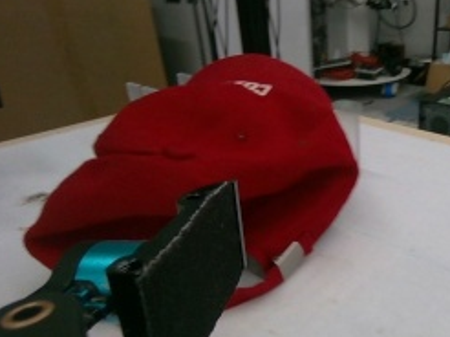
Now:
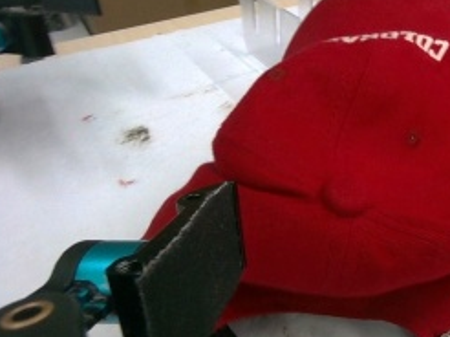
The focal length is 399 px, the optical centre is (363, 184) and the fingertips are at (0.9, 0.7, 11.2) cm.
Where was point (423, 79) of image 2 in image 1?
[247, 103]
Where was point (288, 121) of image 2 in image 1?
[142, 122]
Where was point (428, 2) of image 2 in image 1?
[259, 65]
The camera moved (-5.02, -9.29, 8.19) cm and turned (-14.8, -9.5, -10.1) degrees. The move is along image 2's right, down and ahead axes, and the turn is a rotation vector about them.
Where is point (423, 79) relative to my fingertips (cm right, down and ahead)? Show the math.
Same point in image 1: (247, 103)
Lens distortion: small
With the camera's turn undone = (247, 103) rotated by (14.8, 9.5, 10.1) degrees = (335, -23)
Shift in y = -23 − 79 = -102 px
Pixels from centre = -23 − 184 = -207 px
Depth = (focal length × move down − pixels from centre × move ahead) ÷ shift = (399 × (-9.29) − (-207) × 8.19) ÷ (-102) = (-3706.71 − (-1695.33)) ÷ (-102) = -2011.38 ÷ (-102) = 19.7 cm
Right of the camera = (x − centre x) × depth ÷ focal length = (423 − 363) × 19.7 ÷ 399 = 3.0 cm
Down from the camera = (y − centre y) × depth ÷ focal length = (79 − 184) × 19.7 ÷ 399 = -5.2 cm
Offset = (right, down, depth) − fingertips = (3.0, -5.2, 19.7) − (0.9, 0.7, 11.2) = (2.1, -5.9, 8.5) cm
If I closed now, would that point be between the fingertips? no
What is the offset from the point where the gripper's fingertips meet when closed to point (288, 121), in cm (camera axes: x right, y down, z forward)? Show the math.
Same point in image 1: (142, 122)
Lens distortion: small
With the camera's turn undone = (142, 122) rotated by (14.8, 9.5, 10.1) degrees = (230, -15)
Shift in y = -15 − 121 = -136 px
Pixels from centre = -15 − 184 = -199 px
Depth = (focal length × move down − pixels from centre × move ahead) ÷ shift = (399 × (-9.29) − (-199) × 8.19) ÷ (-136) = (-3706.71 − (-1629.81)) ÷ (-136) = -2076.9 ÷ (-136) = 15.3 cm
Right of the camera = (x − centre x) × depth ÷ focal length = (288 − 363) × 15.3 ÷ 399 = -2.9 cm
Down from the camera = (y − centre y) × depth ÷ focal length = (121 − 184) × 15.3 ÷ 399 = -2.4 cm
Offset = (right, down, depth) − fingertips = (-2.9, -2.4, 15.3) − (0.9, 0.7, 11.2) = (-3.8, -3.1, 4.1) cm
If I closed now, would that point be between the fingertips? no
